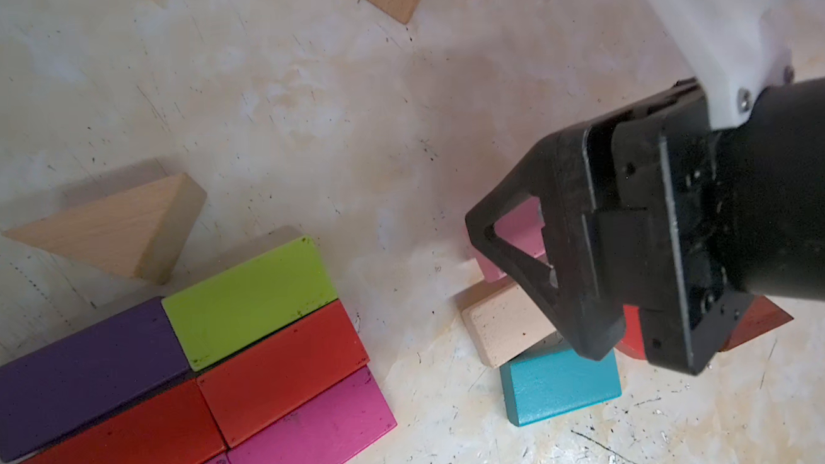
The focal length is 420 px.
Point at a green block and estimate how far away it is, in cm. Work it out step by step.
Pixel: (251, 299)
Opposite edges: (235, 267), (266, 334)
Size in pixels = √((266 − 235)² + (334 − 267)²) = 74 px
True size ≈ 2.9 cm
Depth = focal length × true size ÷ size in pixels = 420 × 2.9 ÷ 74 = 16.5 cm
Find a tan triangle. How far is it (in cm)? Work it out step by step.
Pixel: (125, 234)
Opposite edges: (99, 199), (125, 276)
Size in pixels = √((125 − 99)² + (276 − 199)²) = 81 px
True size ≈ 2.7 cm
Depth = focal length × true size ÷ size in pixels = 420 × 2.7 ÷ 81 = 14.0 cm
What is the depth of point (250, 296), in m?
0.17
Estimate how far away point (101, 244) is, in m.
0.15
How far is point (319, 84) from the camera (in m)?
0.21
